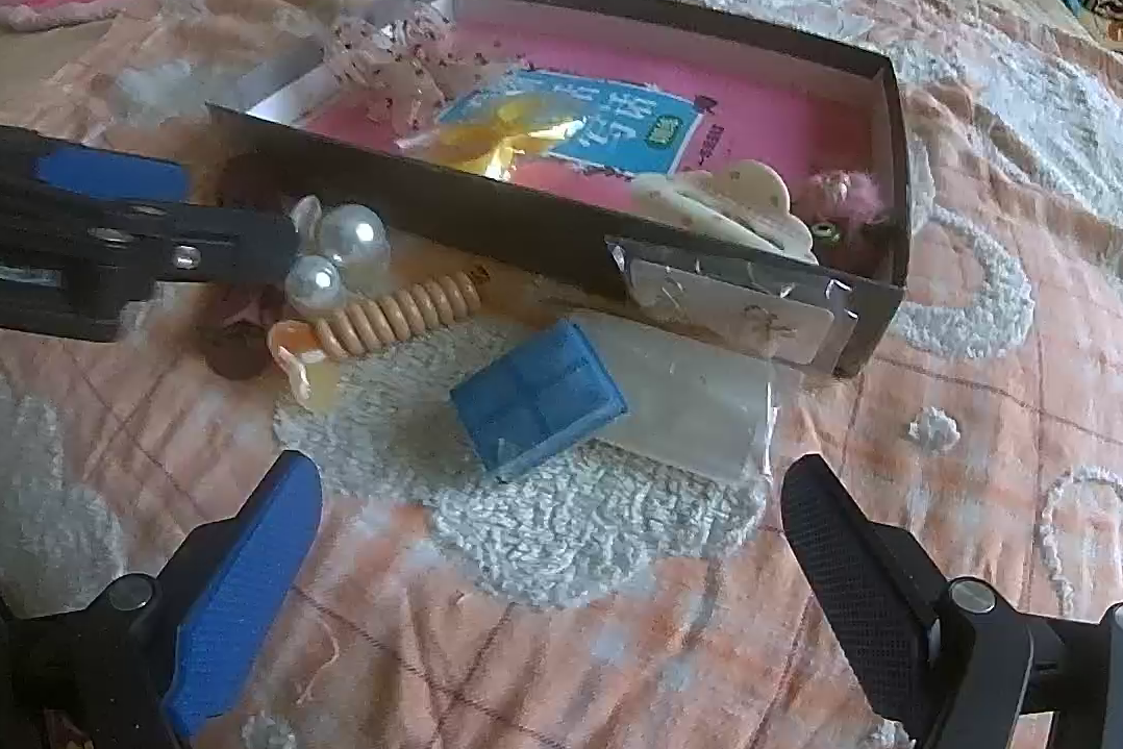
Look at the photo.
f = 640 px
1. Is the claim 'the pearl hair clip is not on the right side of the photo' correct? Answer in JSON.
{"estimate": "yes"}
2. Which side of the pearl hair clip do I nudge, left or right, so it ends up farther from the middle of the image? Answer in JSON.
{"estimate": "right"}
